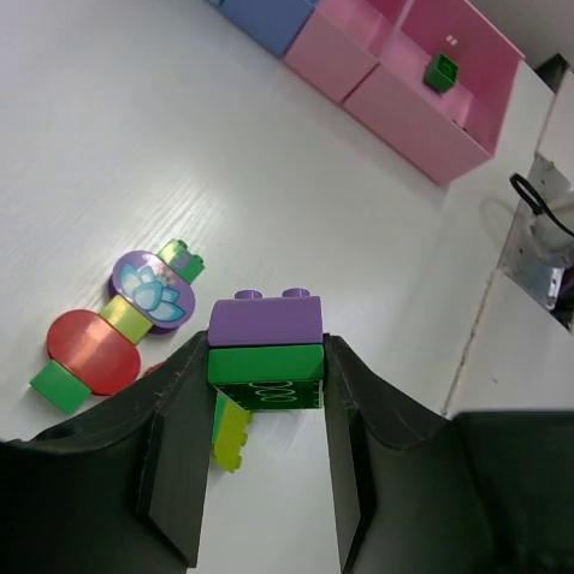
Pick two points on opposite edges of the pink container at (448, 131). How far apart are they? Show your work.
True size ~ 16.0 cm
Edges: (386, 47), (501, 124)
Size in pixels = sqrt((501 - 386)**2 + (124 - 47)**2) = 138 px
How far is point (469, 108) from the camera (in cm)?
57.5
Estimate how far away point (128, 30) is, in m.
0.40
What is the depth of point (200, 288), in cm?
37.6
